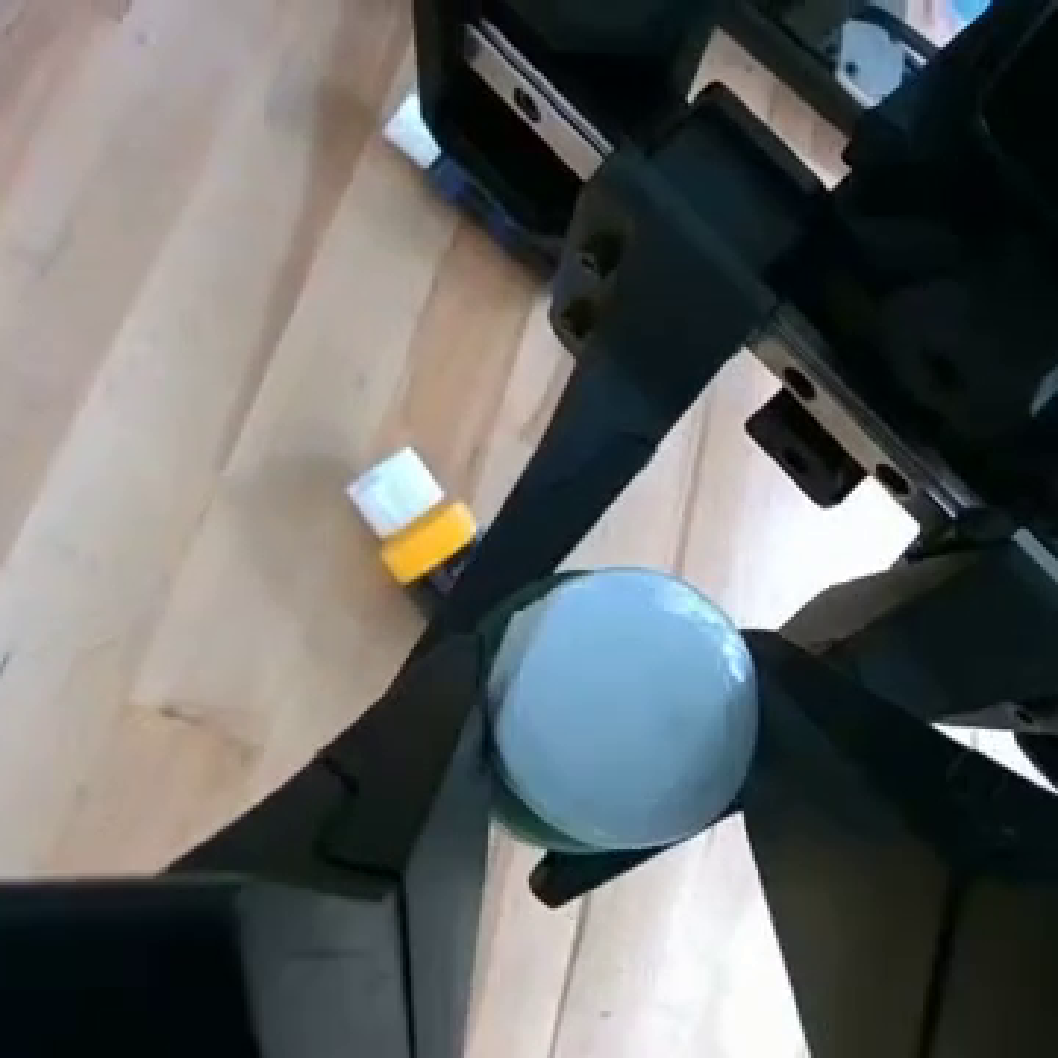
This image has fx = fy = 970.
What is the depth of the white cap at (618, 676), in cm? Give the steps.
Real size ≈ 2.8 cm
Edges: (608, 567), (635, 851)
Size in the image = sqrt((635 - 608)^2 + (851 - 567)^2) = 285 px
Depth = focal length * real size / size in the image = 970 * 2.8 / 285 = 9.5 cm
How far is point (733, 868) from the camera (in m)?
0.39
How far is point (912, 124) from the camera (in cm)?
12.6
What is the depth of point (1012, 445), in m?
0.13
